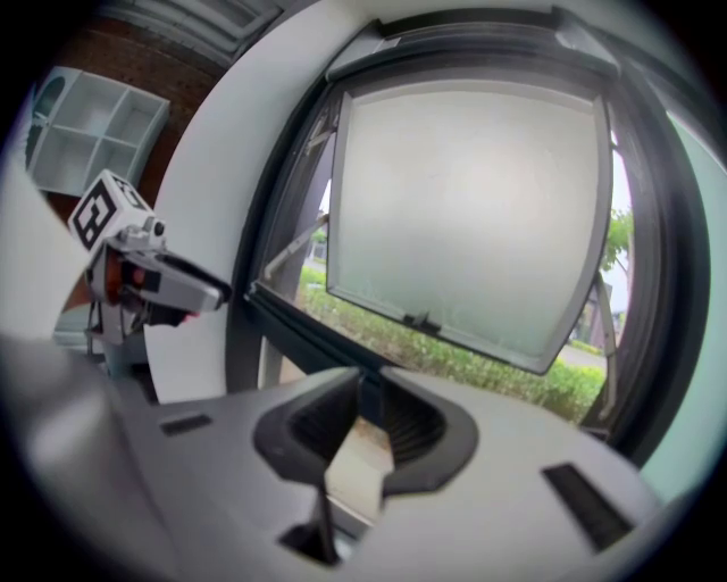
Quick one: depth of the surface at [379, 219]? (Unit: cm) Just the number. Answer: 52.6
What's the distance between the surface at [312, 364] and the surface at [262, 202]? (Unit: cm) Just the number. Answer: 43.9
I want the one farther from the camera, the surface at [403, 159] or the surface at [312, 364]. Answer: surface at [403, 159]
The surface at [378, 362] nearer to the lens than the surface at [244, 179]? Yes or no? Answer: Yes.
How far back from the lens is the surface at [262, 202]? (Unit: cm) Just the number. Answer: 40.9
